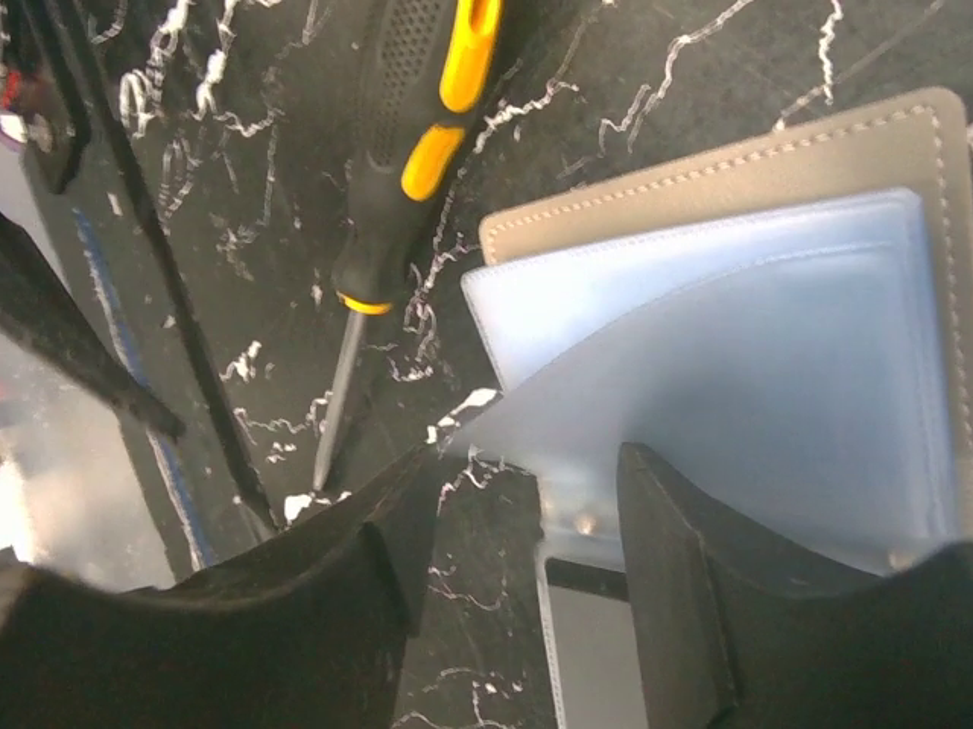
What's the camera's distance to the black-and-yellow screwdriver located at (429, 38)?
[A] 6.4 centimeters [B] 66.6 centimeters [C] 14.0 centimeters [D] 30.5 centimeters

C

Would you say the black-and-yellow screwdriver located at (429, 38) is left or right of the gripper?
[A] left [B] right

A

